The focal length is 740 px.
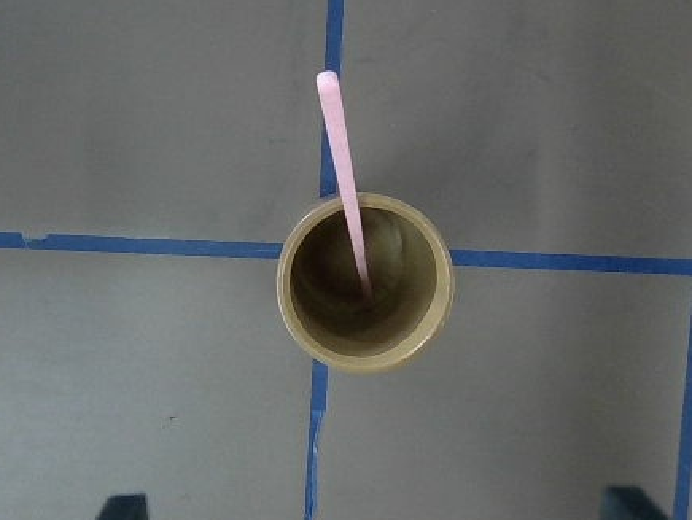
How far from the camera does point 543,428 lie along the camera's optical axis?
480mm

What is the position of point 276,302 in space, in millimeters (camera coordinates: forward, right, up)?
(465, -44, -27)

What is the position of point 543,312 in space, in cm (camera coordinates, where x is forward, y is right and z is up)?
(47.1, 12.5, -3.3)

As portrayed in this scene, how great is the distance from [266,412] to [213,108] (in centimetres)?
19.5

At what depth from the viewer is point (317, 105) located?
0.451 m

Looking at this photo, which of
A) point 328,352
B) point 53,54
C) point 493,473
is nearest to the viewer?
point 328,352

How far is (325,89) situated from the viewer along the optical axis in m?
0.251

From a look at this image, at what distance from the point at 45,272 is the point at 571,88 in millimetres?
348

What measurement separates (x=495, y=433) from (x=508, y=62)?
234 millimetres

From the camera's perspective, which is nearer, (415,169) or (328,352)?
(328,352)

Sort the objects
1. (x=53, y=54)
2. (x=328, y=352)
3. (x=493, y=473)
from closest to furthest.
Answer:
(x=328, y=352) → (x=53, y=54) → (x=493, y=473)

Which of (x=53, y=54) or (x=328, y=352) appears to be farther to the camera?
(x=53, y=54)

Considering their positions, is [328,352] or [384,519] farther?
[384,519]

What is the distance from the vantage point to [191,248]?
1.504 feet

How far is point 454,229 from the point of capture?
0.463 meters

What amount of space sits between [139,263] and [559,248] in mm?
264

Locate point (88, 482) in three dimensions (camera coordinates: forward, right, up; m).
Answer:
(0.473, -0.166, -0.144)

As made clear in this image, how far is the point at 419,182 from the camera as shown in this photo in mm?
459

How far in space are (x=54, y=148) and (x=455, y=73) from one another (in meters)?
0.253

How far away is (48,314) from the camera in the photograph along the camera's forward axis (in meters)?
0.460

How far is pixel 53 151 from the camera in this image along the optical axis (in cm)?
44.9

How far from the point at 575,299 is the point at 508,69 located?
0.494ft

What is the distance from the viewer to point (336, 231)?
1.484ft
